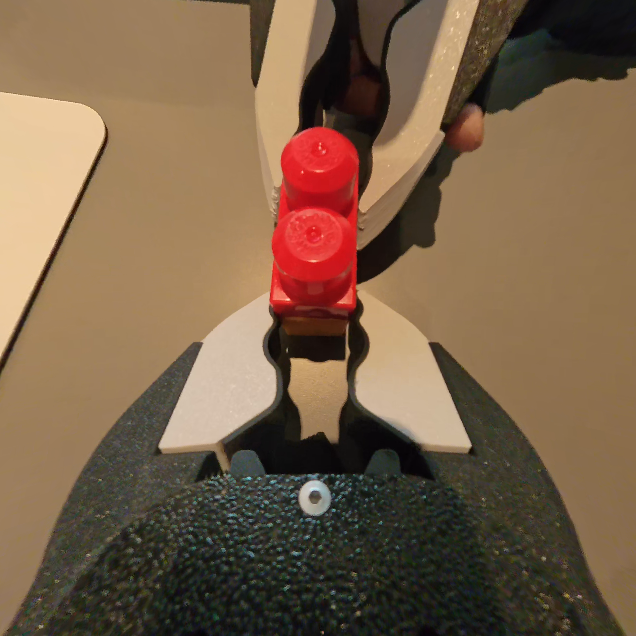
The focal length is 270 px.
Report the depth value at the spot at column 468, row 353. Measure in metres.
0.15 m.
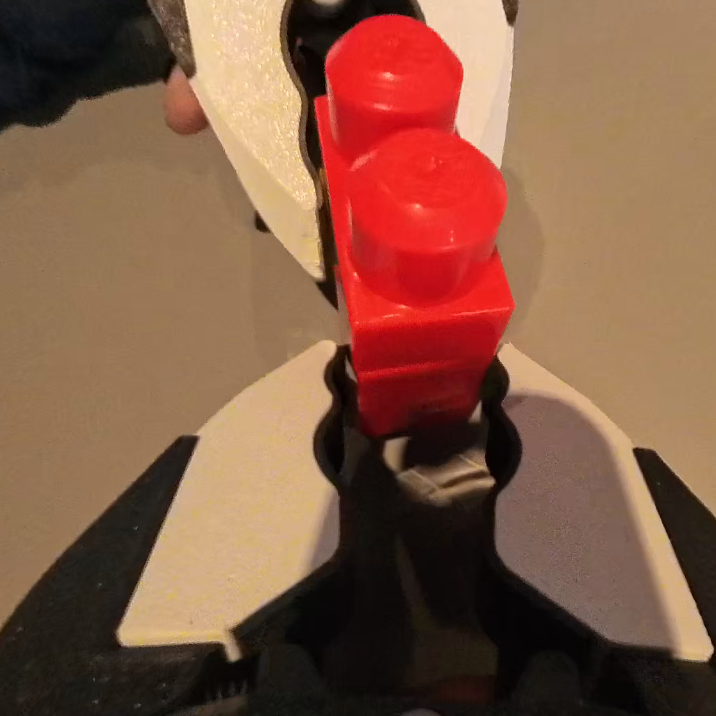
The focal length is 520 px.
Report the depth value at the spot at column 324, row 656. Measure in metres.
0.15 m.
